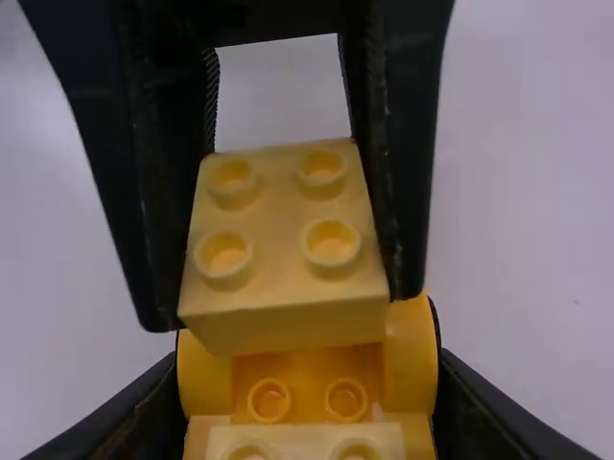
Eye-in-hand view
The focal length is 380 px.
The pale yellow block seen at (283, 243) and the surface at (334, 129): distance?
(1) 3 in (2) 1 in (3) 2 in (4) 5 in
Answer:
(4) 5 in
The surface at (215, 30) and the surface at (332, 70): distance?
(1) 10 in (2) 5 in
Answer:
(2) 5 in
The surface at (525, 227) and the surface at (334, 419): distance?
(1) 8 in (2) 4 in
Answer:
(2) 4 in
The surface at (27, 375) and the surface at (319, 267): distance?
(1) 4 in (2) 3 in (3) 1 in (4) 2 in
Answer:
(1) 4 in
